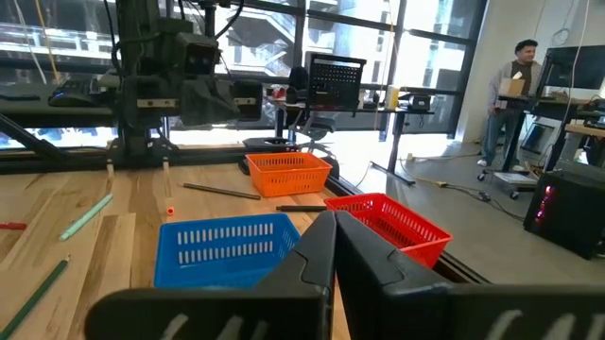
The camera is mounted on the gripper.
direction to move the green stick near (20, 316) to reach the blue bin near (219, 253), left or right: right
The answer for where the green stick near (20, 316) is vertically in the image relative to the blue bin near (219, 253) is down.
